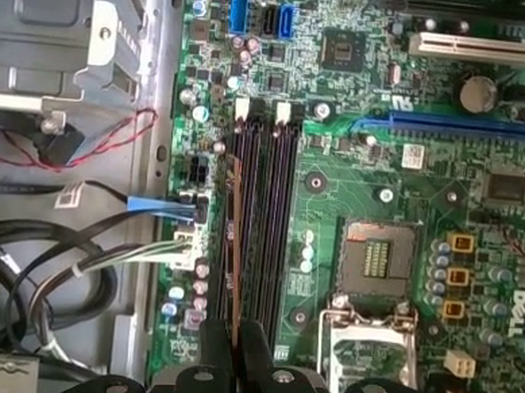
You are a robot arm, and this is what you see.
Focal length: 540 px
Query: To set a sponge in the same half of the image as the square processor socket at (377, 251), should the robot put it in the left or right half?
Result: Right.
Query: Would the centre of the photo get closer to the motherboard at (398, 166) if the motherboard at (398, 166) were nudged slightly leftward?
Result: Yes.
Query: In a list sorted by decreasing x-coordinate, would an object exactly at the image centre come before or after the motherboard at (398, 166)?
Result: After.
